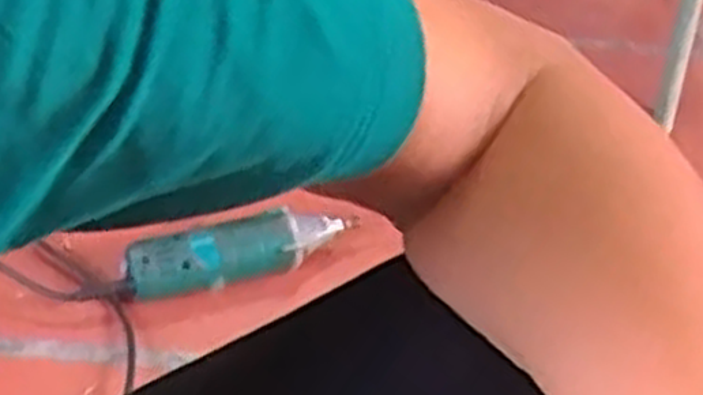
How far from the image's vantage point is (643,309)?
0.825ft

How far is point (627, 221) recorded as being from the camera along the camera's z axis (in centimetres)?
26.5

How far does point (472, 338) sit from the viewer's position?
0.978 ft

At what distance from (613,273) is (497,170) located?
0.142 feet

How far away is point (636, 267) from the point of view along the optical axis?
25.8 centimetres

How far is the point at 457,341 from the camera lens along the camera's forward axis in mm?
301

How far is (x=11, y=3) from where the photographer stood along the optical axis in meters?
0.212

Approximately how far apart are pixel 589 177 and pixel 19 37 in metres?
0.147

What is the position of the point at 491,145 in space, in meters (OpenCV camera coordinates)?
(0.038, -0.014, 0.290)

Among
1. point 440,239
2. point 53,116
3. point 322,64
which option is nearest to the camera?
point 53,116

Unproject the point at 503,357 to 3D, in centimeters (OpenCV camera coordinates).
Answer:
(4.2, 4.4, 29.1)

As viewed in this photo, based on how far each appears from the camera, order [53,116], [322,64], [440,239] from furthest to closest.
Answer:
1. [440,239]
2. [322,64]
3. [53,116]

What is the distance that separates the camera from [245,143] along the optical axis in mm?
258

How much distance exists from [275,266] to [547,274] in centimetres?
63.8

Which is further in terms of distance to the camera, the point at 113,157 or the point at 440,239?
the point at 440,239

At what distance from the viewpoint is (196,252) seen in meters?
0.874

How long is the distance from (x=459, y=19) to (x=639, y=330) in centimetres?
11.2

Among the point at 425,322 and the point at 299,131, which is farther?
the point at 425,322

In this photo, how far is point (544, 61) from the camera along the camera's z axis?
12.01 inches

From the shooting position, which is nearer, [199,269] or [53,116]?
[53,116]

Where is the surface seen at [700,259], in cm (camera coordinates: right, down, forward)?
(8.4, 1.5, 25.5)

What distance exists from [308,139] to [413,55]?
0.036 meters
